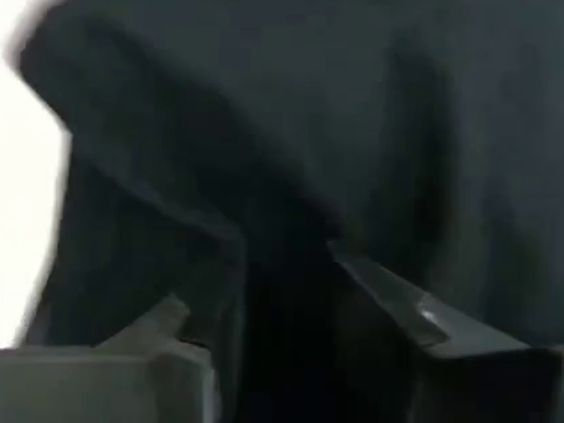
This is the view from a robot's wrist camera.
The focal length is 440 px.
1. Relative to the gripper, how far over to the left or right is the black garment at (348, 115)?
2.0 centimetres to the right.
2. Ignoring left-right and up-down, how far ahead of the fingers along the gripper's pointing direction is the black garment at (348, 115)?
2.6 centimetres.
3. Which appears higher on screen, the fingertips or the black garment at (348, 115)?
The black garment at (348, 115).
